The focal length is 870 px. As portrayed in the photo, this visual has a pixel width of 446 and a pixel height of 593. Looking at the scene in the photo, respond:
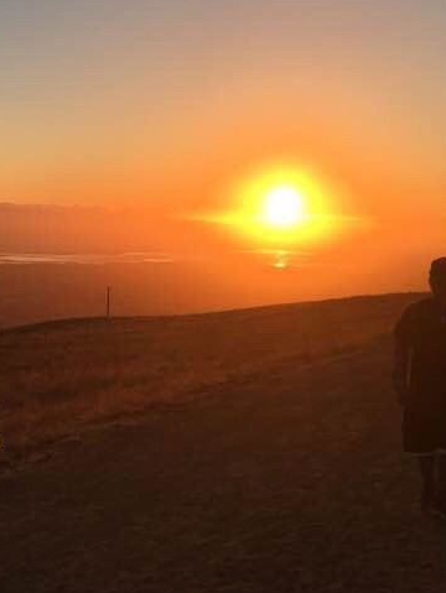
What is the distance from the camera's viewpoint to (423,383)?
8.11 metres

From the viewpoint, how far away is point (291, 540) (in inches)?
318

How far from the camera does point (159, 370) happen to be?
24.2 m

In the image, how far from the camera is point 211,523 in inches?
344

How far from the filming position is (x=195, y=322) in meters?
53.6

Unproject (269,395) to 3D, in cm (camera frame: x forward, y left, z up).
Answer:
(1590, -83, -182)

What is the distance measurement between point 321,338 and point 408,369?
2428 cm

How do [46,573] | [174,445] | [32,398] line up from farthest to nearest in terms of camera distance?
1. [32,398]
2. [174,445]
3. [46,573]

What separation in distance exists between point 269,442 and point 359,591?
17.9 ft

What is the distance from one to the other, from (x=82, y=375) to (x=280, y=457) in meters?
14.2

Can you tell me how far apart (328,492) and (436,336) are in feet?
8.06

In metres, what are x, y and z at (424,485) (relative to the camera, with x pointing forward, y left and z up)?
(8.66, -1.96, -1.86)

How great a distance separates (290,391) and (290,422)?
262 cm

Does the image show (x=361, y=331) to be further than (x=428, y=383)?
Yes

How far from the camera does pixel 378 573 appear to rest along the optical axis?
7.12 metres

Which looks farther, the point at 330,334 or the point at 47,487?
the point at 330,334

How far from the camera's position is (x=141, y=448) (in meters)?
12.4

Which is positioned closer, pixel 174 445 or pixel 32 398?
pixel 174 445

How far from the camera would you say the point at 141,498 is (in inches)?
386

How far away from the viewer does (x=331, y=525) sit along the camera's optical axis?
845 cm

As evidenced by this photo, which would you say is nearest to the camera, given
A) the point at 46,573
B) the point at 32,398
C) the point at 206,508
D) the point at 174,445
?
the point at 46,573

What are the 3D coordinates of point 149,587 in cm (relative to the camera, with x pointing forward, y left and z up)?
(702, 60, -240)

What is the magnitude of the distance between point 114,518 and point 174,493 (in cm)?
106
